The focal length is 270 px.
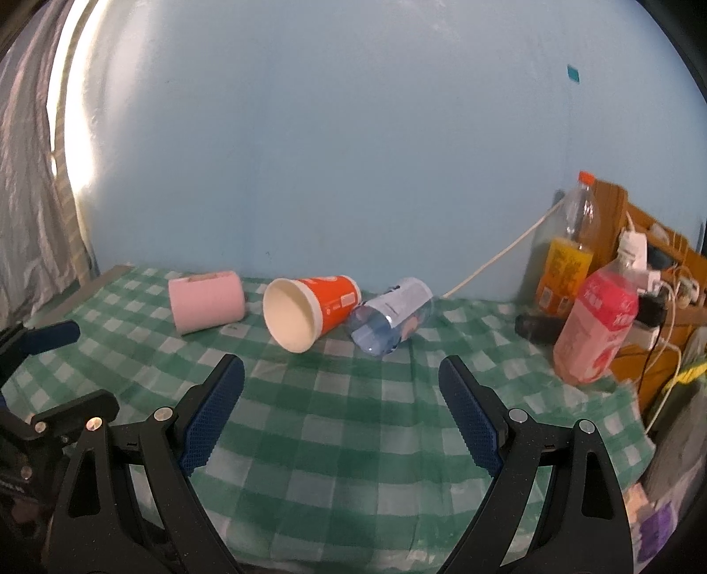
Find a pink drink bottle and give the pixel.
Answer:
(594,322)

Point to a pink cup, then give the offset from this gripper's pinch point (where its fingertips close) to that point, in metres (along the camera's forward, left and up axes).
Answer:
(207,300), offset (0.169, 0.165, 0.020)

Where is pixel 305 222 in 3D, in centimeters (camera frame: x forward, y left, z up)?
(42.3, 6.2, 10.3)

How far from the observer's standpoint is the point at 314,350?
31.6 centimetres

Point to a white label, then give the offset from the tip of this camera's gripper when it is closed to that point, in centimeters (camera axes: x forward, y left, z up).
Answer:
(391, 316), offset (15.3, -4.9, 0.6)

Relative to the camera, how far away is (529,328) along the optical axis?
33.1 centimetres

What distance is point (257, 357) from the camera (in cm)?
29.5

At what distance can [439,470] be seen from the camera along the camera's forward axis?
17.8 centimetres

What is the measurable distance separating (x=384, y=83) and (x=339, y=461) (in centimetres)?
45.9

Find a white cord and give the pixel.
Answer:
(496,258)

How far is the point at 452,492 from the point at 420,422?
0.080 meters

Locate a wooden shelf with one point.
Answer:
(610, 220)

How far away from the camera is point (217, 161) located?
1.263 feet

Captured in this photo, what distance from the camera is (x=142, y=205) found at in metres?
0.428

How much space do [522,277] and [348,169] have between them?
359 millimetres

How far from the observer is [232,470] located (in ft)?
0.551

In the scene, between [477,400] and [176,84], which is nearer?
[477,400]

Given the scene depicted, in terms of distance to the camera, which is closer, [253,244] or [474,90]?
[474,90]

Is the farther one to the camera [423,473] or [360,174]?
[360,174]

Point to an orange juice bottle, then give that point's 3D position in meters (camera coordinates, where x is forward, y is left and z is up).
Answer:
(564,261), at (0.320, -0.342, 0.040)

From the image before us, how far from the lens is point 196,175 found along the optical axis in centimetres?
39.7

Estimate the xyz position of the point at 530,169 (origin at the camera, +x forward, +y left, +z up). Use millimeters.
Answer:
(339, -304, 193)

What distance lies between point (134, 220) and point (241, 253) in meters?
0.282
